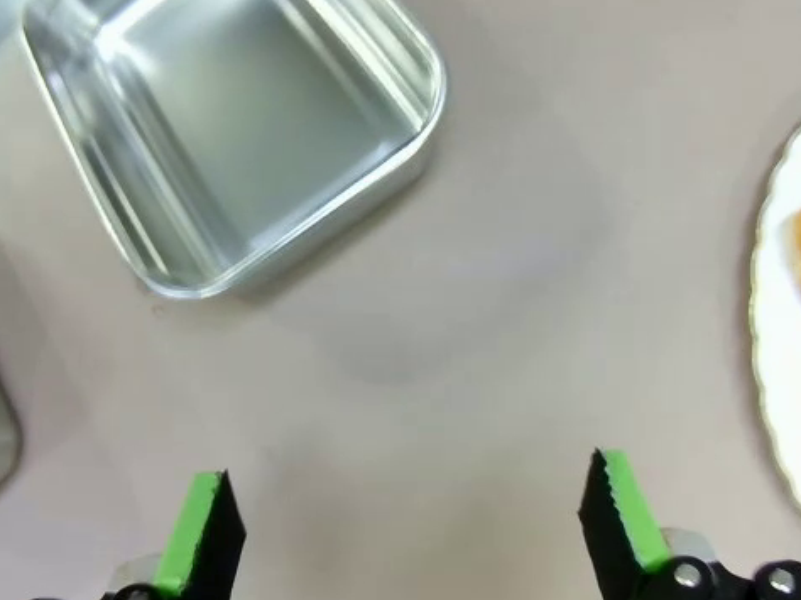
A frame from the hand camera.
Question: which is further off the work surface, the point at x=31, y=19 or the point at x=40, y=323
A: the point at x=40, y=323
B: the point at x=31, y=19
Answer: B

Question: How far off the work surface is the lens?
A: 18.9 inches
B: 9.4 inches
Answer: B

